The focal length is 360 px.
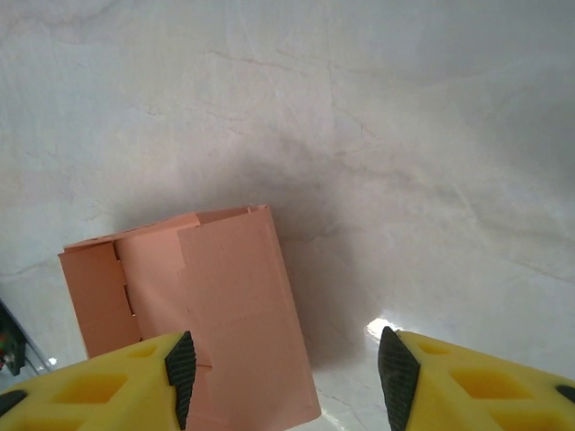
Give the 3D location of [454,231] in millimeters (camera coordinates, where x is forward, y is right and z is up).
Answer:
(144, 67, -6)

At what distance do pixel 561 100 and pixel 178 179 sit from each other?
0.635ft

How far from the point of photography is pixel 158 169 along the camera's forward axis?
23.7cm

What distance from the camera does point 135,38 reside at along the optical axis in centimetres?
22.6

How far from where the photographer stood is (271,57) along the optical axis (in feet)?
0.574

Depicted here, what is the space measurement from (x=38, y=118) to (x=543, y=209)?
1.229ft

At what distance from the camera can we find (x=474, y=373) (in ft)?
0.228

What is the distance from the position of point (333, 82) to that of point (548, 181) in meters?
0.092

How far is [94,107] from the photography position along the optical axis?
264 millimetres

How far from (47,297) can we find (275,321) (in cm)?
33.2

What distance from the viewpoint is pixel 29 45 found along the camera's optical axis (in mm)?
301

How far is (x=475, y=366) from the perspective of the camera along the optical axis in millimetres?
70

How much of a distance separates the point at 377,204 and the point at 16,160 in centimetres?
37.3

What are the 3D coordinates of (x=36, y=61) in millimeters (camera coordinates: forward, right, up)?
(300, -215, 132)

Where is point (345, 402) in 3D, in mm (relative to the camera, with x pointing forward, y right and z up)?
(188, 30, -98)

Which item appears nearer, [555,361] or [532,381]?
[532,381]

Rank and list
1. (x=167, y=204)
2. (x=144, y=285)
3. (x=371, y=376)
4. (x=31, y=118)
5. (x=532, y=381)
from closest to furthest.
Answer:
(x=532, y=381) < (x=371, y=376) < (x=167, y=204) < (x=144, y=285) < (x=31, y=118)

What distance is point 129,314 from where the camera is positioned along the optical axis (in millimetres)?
278

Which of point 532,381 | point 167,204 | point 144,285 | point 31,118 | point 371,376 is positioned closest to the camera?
point 532,381

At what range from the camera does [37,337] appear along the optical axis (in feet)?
1.340

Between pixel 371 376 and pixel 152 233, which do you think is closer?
pixel 371 376

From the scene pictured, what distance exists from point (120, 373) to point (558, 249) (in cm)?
14.1

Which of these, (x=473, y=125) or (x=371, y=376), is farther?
(x=371, y=376)
